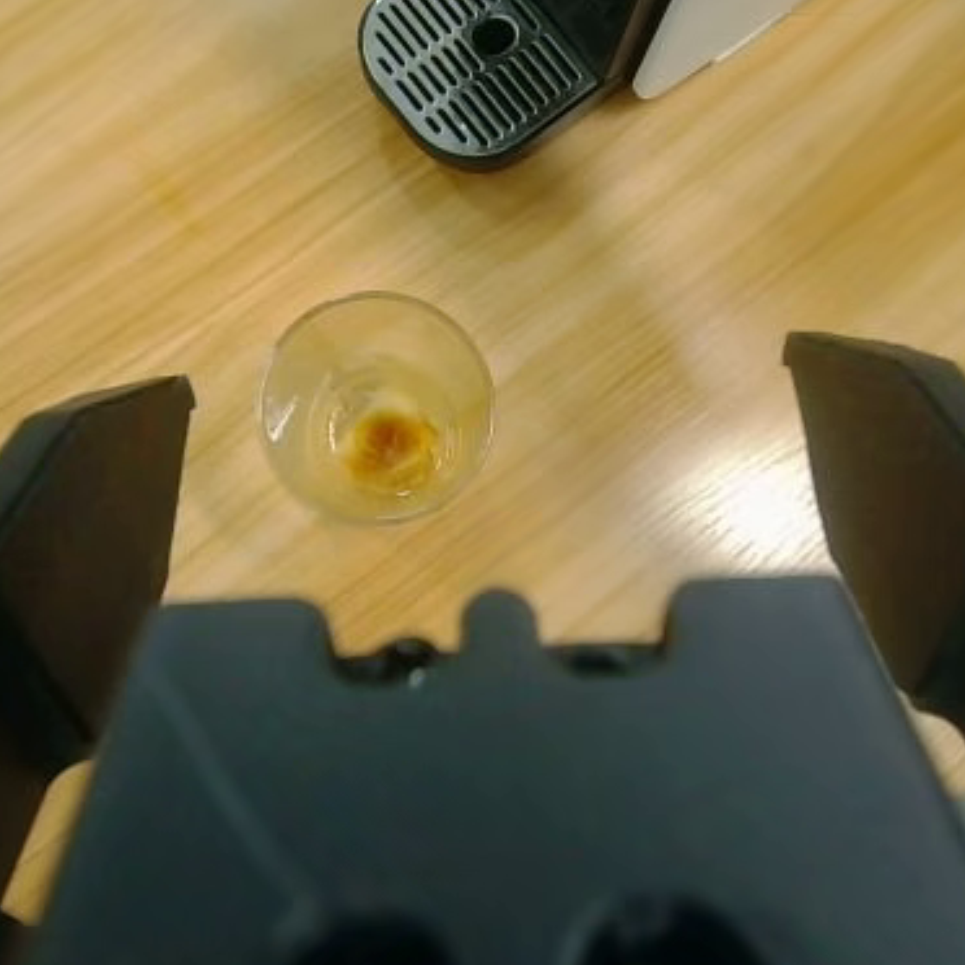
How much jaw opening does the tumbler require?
About 9.4 cm.

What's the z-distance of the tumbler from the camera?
About 31.4 cm.

